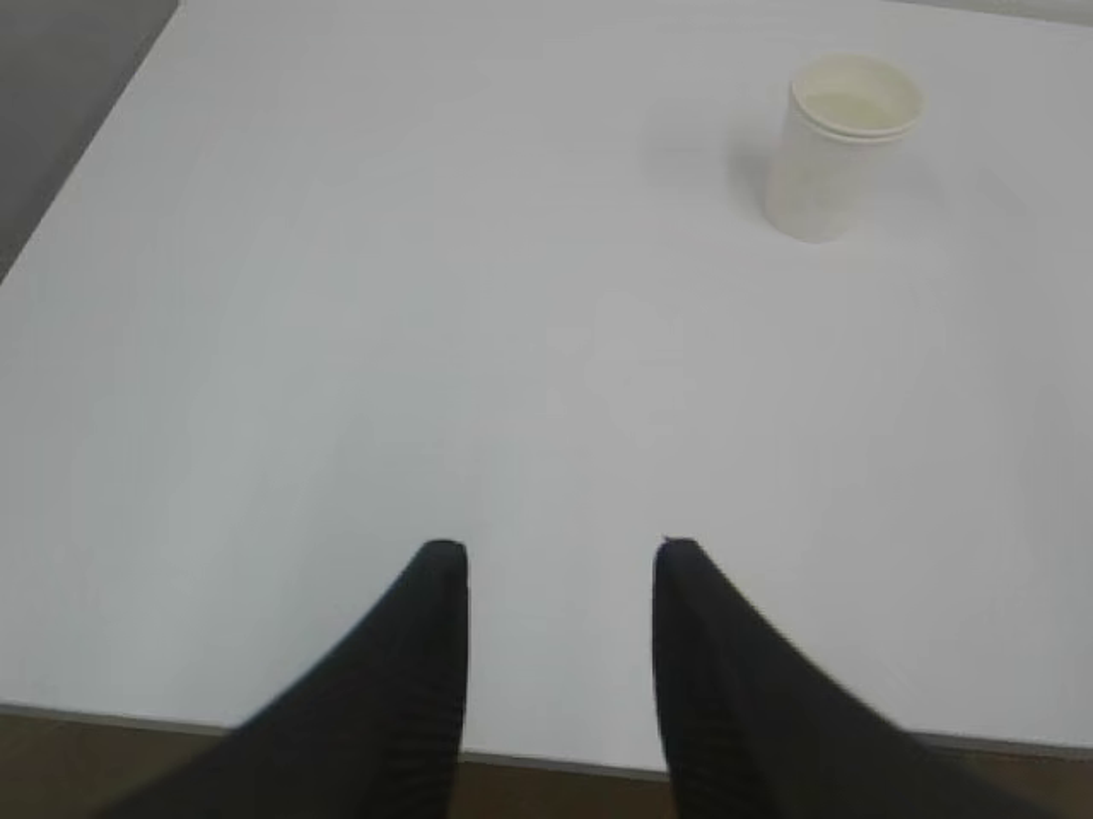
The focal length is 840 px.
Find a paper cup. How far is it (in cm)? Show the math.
Position in the image: (856, 103)
Edges: (786, 116), (871, 170)
Size in pixels = sqrt((871 - 786)^2 + (170 - 116)^2) = 101 px
Physical size: about 5.3 cm
Distance from the camera = focal length * physical size / size in pixels = 840 * 5.3 / 101 = 44.1 cm
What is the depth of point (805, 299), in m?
0.470
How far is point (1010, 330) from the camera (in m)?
0.465
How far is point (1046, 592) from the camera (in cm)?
37.3
